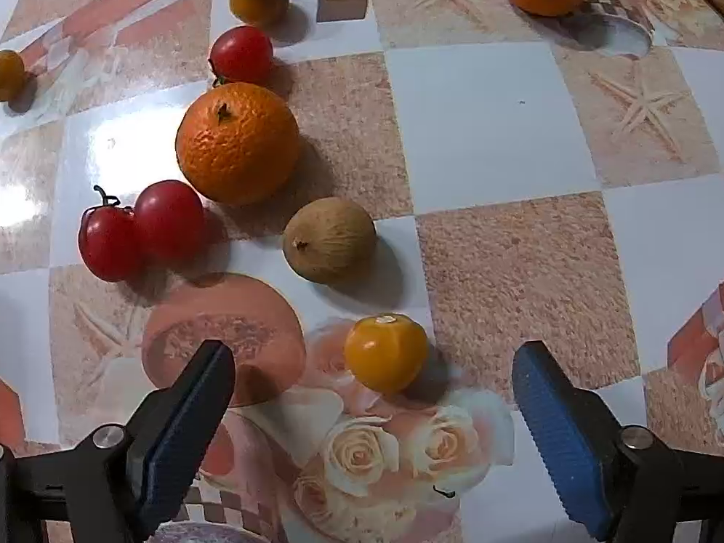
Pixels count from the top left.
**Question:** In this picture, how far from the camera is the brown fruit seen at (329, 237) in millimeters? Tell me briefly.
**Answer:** The brown fruit seen at (329, 237) sits 114 mm from the camera.

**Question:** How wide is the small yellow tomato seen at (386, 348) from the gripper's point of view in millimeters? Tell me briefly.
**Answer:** The true width of the small yellow tomato seen at (386, 348) is 21 mm.

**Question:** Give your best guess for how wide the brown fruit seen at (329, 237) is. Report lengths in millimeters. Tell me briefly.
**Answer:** The brown fruit seen at (329, 237) has a width of 25 mm.

